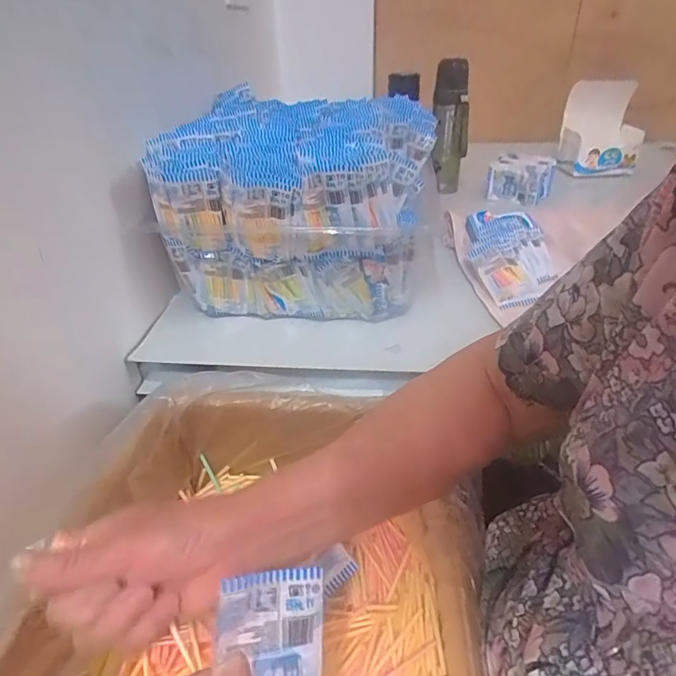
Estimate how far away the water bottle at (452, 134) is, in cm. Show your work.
Opposite edges: (452, 57), (448, 193)
True size ~ 27.2 cm
Apparent size = sqrt((452 - 448)**2 + (193 - 57)**2) = 136 px
Focal length ~ 470 px
Distance from the camera = focal length * true size / apparent size = 470 * 27.2 / 136 = 94.0 cm
